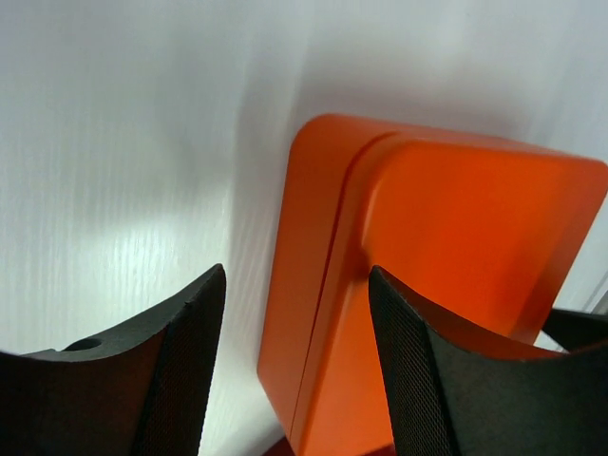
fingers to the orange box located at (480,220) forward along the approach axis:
3cm.
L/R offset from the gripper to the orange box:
Right by 9cm.
